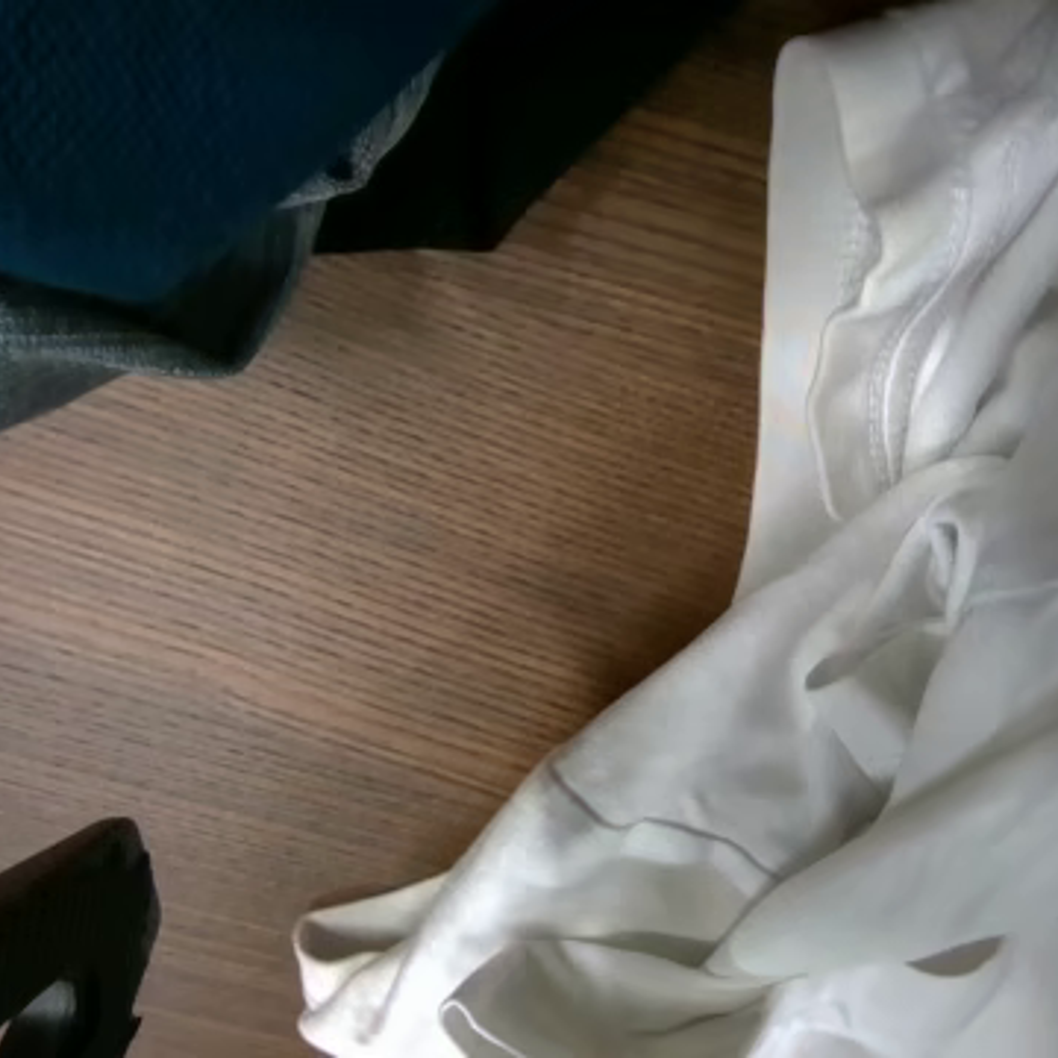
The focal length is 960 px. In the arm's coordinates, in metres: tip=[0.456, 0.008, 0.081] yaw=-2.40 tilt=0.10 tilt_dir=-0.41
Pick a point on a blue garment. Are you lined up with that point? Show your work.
Blue garment: at (86, 133)
Going straight down, the gripper lands at: (636, 539)
Offset right in the picture ≈ -0.046 m
Offset up in the picture ≈ 0.068 m
Picture right, in the arm's axes = (cos(yaw), sin(yaw)) = (cos(-2.40), sin(-2.40)) = (-0.737, -0.675)
Picture up, in the arm's axes = (-sin(yaw), cos(yaw)) = (0.675, -0.737)
Move = offset right × picture right + offset up × picture up = -0.046 × (-0.737, -0.675) + 0.068 × (0.675, -0.737) = (0.080, -0.019) m
Goal = tip + move = (0.456, 0.008) + (0.080, -0.019) = (0.536, -0.011) m
Length of the move = √(0.080² + (-0.019)²) = 0.082 m
Lined up (within 0.02 m)? 0.082 ≥ 0.02, so no
